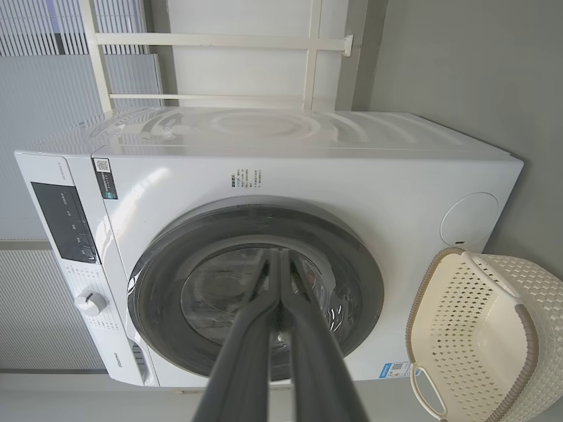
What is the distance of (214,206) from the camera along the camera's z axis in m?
0.42

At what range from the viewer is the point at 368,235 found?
1.606 feet

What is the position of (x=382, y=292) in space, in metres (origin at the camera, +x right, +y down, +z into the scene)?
(0.173, 0.140, 0.499)

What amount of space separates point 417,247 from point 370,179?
0.543ft

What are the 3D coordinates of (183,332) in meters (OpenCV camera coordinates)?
(-0.192, 0.240, 0.559)

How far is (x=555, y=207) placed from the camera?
1.373 ft

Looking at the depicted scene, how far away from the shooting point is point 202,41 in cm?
96.4

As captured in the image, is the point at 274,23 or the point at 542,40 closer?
the point at 542,40

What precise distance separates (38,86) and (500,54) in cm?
146.7

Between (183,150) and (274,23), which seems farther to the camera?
(274,23)

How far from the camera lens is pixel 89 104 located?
3.642 feet

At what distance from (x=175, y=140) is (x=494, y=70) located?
1.920 feet

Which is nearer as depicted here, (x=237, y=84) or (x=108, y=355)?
(x=108, y=355)

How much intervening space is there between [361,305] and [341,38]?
3.267ft

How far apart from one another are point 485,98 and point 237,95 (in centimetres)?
84.2

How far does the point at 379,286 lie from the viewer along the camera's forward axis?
48.6 centimetres

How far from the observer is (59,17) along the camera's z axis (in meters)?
0.97

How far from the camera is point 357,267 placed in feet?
1.52

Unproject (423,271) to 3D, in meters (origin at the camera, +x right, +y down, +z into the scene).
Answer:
(0.261, 0.111, 0.539)

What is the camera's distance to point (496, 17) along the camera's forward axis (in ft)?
1.70

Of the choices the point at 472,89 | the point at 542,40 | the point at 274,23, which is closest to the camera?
the point at 542,40

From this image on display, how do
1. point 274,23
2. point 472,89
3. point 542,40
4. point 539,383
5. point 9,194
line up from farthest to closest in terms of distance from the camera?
point 9,194, point 274,23, point 472,89, point 542,40, point 539,383

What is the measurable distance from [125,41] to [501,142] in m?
1.09
